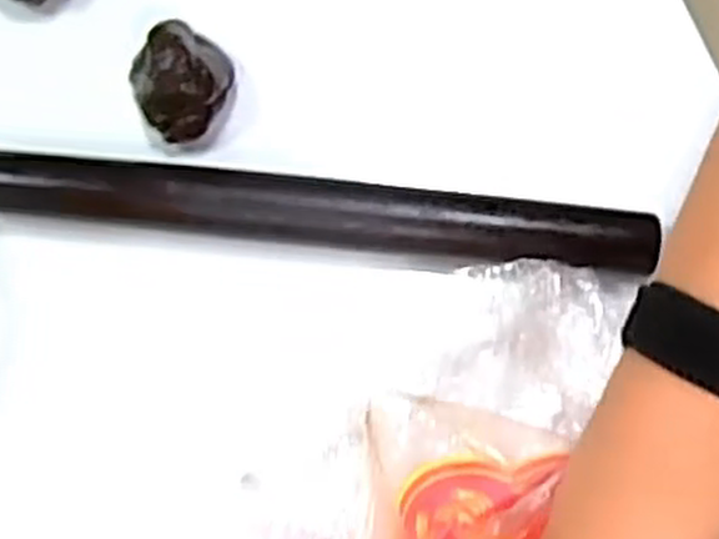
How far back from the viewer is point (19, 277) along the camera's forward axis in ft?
1.35

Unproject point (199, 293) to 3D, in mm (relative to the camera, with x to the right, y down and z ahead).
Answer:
(-64, 10, 403)

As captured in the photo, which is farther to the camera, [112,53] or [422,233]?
[112,53]

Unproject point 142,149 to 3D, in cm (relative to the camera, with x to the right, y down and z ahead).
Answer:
(-9.0, -5.0, 41.7)

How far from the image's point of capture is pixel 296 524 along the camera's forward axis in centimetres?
36.8

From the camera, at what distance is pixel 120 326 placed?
40.9 cm

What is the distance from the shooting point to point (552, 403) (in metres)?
0.38

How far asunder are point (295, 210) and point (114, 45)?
116 millimetres

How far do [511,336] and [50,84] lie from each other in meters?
0.22

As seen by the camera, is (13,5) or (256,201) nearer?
(256,201)

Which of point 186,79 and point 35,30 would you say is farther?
point 35,30

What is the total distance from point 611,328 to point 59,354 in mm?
221

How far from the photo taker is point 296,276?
1.301 feet

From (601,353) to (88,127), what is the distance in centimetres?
22.9

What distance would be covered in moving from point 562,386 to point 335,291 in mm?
96

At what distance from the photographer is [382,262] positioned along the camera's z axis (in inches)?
15.43

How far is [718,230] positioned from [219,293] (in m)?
0.21

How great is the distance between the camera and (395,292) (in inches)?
15.37

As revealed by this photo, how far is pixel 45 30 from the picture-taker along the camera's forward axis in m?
0.43

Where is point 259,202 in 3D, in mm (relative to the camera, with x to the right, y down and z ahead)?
(-39, -26, 385)

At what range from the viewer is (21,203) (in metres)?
0.40
